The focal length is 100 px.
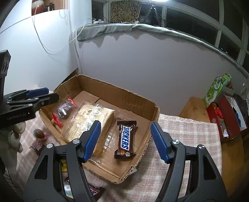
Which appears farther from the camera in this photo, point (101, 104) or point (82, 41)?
point (82, 41)

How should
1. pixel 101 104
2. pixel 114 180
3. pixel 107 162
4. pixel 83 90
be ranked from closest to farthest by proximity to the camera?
pixel 114 180 → pixel 107 162 → pixel 101 104 → pixel 83 90

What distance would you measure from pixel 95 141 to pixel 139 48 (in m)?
0.564

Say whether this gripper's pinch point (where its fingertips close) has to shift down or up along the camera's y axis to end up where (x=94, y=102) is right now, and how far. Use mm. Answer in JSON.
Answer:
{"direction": "up", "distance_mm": 24}

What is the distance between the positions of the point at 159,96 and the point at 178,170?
2.394 feet

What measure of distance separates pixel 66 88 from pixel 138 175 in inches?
11.55

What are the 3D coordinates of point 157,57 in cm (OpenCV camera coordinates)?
(19.9, -25.0, 52.7)

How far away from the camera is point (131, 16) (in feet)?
2.756

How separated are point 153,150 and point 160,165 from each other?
4.0 cm

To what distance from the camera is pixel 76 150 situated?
0.062 m

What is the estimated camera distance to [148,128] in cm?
21.1

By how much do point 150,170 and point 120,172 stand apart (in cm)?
6.2

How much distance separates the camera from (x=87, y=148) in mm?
67

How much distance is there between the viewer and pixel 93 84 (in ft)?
0.857

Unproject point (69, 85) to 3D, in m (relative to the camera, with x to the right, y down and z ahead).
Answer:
(-0.171, -0.037, 0.257)

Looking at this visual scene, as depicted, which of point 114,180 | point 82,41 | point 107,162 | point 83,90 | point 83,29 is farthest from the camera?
point 82,41

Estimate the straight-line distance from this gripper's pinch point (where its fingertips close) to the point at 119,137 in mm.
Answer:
67

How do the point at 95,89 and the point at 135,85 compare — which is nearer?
the point at 95,89

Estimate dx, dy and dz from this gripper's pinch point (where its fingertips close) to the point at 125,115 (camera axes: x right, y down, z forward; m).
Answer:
(0.000, 0.006, 0.109)

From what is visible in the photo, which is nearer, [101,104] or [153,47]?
[101,104]

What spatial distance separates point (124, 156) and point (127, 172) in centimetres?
5.5

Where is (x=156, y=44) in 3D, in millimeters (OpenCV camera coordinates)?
(181, -313, 475)

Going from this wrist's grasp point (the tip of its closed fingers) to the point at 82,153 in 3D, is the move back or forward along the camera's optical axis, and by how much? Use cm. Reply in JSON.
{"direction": "back", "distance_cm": 6.7}

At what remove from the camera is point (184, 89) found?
0.625 m

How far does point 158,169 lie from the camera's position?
0.148 metres

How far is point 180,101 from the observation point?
712 millimetres

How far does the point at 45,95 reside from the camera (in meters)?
0.120
